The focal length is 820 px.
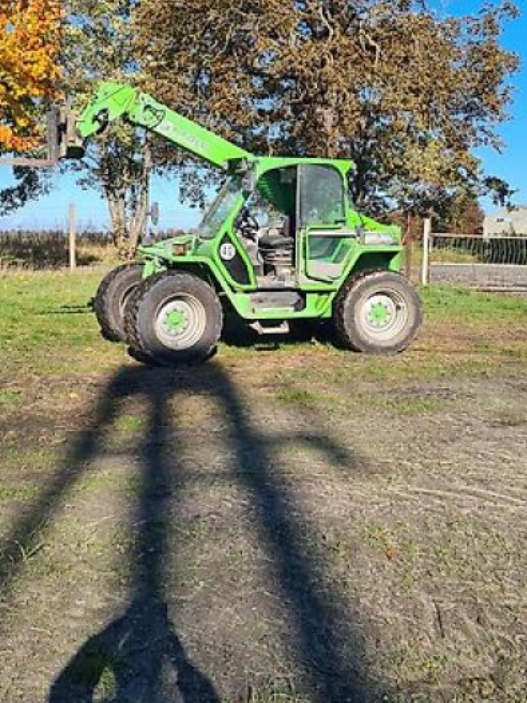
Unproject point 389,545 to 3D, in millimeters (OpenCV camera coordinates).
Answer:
(582, 890, 3787)

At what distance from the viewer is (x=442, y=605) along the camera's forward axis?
3.22 metres

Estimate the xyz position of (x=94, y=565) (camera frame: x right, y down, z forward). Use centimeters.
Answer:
(-72, 90, 353)

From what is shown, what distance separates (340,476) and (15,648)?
94.4 inches

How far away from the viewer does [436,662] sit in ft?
9.30

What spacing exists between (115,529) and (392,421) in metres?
2.87

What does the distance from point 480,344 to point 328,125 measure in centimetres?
1125

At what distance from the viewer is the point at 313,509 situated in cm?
427

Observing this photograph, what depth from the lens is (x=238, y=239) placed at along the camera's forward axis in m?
8.93

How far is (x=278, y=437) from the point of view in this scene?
18.9 feet

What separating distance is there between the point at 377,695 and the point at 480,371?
6059mm

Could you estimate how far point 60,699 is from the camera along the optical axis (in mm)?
2616

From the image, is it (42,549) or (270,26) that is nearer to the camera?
(42,549)

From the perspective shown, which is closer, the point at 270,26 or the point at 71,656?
the point at 71,656

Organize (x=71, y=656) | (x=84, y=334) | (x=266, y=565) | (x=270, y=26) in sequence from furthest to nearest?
(x=270, y=26), (x=84, y=334), (x=266, y=565), (x=71, y=656)

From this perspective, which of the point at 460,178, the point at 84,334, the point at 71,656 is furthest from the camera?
the point at 460,178

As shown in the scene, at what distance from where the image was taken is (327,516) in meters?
4.17

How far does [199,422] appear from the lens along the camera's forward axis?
20.3 ft

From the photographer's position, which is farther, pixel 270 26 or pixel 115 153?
pixel 115 153

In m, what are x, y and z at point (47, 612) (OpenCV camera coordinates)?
(-0.81, 0.97, 3.13)

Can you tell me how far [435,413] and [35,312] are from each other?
26.0 ft

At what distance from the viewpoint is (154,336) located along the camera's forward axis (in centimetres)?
821

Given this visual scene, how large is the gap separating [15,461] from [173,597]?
86.1 inches
